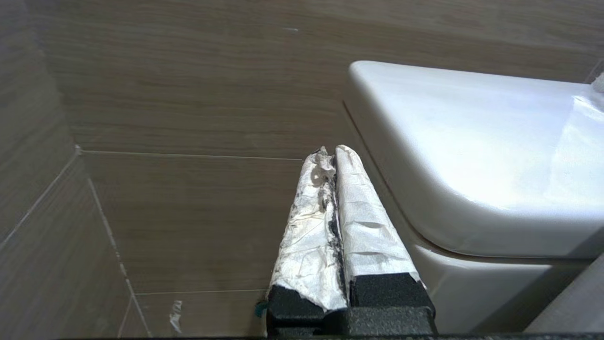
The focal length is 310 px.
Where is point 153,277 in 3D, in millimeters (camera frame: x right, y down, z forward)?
(-250, 172, 510)

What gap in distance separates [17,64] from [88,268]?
0.849ft

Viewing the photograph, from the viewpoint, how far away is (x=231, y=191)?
43.0 cm

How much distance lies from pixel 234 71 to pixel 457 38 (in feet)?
0.861

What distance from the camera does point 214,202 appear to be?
43.5cm

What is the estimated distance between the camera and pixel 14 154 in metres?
0.268

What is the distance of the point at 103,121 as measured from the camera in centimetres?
33.8

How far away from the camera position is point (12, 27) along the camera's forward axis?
0.259 metres

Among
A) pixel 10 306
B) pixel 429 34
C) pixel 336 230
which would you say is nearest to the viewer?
pixel 336 230

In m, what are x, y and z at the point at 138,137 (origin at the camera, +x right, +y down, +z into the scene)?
(-0.192, -0.044, 0.356)

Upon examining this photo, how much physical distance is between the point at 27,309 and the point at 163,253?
19.3 cm

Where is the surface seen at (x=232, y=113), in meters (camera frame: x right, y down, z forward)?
(-0.083, -0.073, 0.361)

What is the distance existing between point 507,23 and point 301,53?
259 mm

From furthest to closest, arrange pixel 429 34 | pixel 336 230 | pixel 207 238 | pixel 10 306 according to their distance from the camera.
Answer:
pixel 207 238, pixel 429 34, pixel 10 306, pixel 336 230

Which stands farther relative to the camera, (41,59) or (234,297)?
(234,297)

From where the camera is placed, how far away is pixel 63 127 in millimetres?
328

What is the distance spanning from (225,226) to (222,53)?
0.258 metres

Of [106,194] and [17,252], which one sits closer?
[17,252]

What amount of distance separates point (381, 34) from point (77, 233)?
0.429 meters

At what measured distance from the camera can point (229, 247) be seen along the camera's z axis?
499 millimetres

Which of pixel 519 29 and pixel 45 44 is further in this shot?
pixel 519 29

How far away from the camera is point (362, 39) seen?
13.31 inches

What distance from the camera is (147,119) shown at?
0.346 m
